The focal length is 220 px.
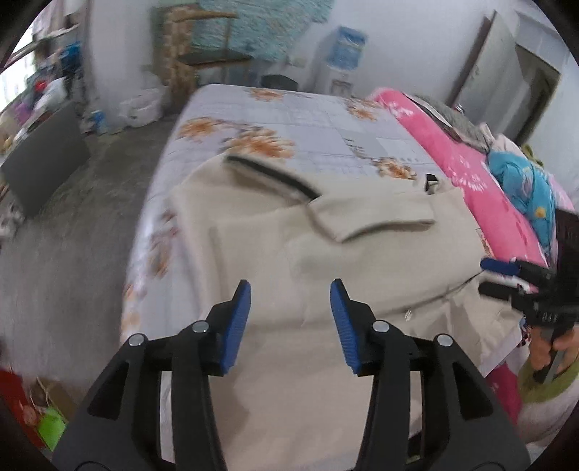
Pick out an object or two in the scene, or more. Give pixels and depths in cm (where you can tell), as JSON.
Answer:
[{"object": "grey floral sheet", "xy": [290, 123], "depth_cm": 42.7}, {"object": "blue pillow", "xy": [525, 181]}, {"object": "large beige garment", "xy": [355, 254], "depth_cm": 23.8}]

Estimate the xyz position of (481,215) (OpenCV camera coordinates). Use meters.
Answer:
(0.444, -0.035, 0.376)

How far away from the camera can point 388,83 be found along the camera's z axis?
1653 millimetres

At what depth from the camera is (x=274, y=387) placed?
0.16 m

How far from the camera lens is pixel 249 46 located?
1.31 meters

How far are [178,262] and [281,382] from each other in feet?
0.51

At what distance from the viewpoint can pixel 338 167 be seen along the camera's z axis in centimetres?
36.4

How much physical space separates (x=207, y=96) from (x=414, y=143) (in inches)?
21.87

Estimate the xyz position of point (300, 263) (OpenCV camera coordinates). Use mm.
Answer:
(9, 31, 209)

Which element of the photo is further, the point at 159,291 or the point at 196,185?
the point at 196,185

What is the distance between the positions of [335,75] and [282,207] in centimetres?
178.0

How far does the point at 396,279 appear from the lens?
0.23m

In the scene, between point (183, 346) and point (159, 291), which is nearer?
point (183, 346)

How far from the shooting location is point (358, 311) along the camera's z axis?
0.09 m

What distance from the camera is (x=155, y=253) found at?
0.21 meters

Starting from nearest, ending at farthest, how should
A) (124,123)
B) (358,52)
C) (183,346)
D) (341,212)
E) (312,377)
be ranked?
(183,346) → (312,377) → (341,212) → (124,123) → (358,52)

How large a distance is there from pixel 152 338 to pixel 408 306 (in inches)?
10.61

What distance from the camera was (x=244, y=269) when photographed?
199 mm
